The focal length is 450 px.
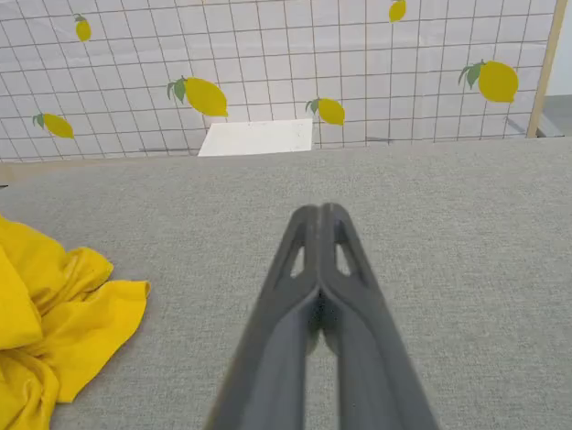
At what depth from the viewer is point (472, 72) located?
861 millimetres

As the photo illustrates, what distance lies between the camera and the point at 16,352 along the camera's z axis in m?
0.244

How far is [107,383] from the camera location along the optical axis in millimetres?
249

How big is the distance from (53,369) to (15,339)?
3.1cm

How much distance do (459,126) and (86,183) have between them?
777 mm

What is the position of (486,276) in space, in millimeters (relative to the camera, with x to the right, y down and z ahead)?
(124, 38, 273)

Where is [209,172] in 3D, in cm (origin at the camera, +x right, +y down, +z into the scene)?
(-7.2, -4.0, 41.9)

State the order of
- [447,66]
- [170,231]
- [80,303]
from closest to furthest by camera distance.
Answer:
[80,303], [170,231], [447,66]

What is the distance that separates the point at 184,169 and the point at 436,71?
2.083 ft

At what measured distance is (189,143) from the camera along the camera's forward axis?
1004 mm

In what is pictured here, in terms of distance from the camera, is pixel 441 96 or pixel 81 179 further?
pixel 441 96

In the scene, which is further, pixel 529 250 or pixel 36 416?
pixel 529 250

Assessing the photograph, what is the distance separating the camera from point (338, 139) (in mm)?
975

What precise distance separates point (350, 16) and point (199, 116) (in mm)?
379

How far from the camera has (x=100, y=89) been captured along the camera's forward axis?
0.931m

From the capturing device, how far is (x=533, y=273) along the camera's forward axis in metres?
0.270

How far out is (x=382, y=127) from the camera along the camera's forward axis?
0.953 meters

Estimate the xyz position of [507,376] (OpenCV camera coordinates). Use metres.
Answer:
(0.111, 0.081, 0.223)

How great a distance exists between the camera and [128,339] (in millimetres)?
270

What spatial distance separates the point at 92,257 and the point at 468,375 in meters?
0.240

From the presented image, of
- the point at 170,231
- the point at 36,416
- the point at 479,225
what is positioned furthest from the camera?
the point at 170,231

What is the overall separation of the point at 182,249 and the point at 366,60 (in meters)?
0.667

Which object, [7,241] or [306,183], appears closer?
[7,241]
